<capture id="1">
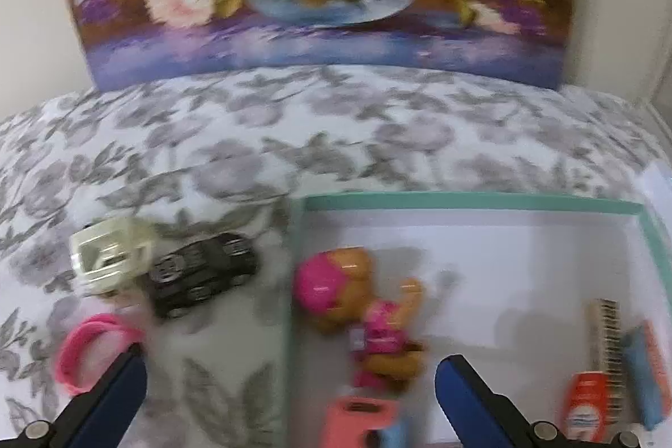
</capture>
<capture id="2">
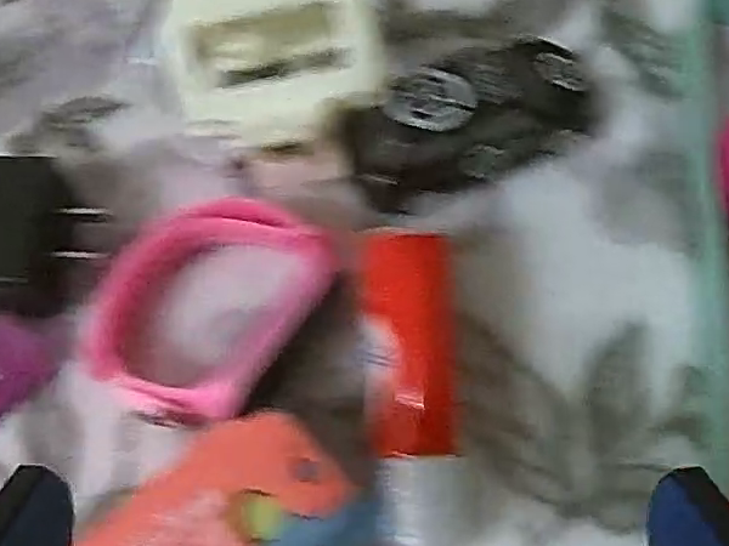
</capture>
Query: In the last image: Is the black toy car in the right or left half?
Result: Right.
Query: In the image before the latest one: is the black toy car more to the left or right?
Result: Left.
